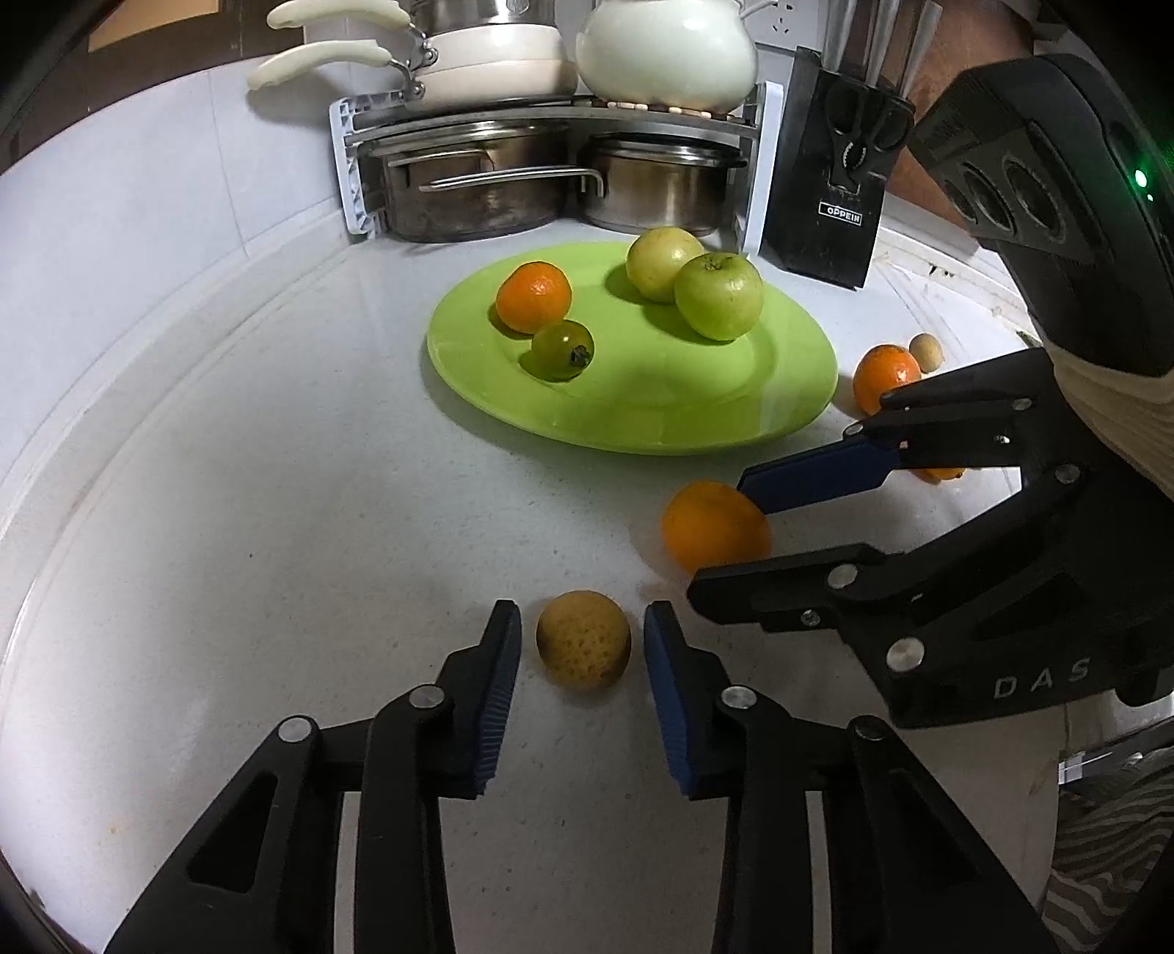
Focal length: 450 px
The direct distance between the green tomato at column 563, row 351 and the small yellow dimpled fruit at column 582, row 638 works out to 5.0 inches.
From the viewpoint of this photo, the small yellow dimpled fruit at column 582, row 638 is 4.3 inches away.
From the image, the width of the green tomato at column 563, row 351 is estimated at 1.1 inches.
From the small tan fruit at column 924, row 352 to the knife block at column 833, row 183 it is 6.6 inches.
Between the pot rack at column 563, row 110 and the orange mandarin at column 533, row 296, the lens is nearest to the orange mandarin.
